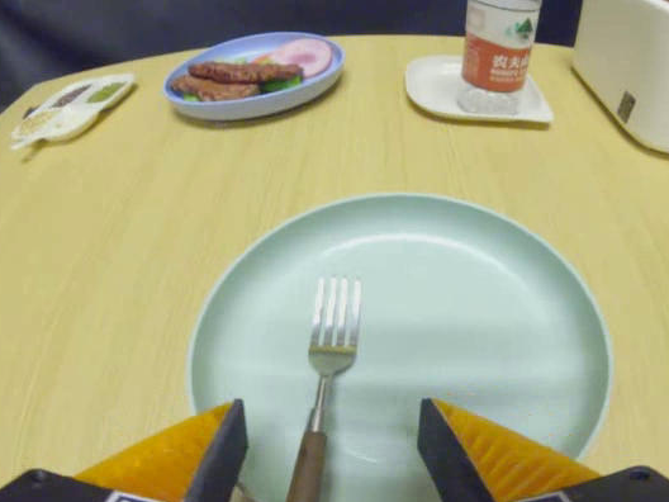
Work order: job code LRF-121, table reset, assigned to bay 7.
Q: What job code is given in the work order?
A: The job code is LRF-121.
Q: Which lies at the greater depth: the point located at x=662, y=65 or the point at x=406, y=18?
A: The point at x=406, y=18.
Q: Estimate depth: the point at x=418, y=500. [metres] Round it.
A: 0.15 meters.
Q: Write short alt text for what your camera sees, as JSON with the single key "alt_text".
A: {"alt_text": "A fork on a pale green plate on a wooden table, with a dish of food and a red-labelled bottle behind it"}
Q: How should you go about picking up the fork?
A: Close the gripper gently around its brown handle and lift it straight up, keeping the tines clear of anything else.
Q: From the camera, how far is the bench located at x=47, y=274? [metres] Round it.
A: 0.27 meters.
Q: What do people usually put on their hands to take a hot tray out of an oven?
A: Oven gloves
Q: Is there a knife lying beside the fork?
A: No, just the fork.
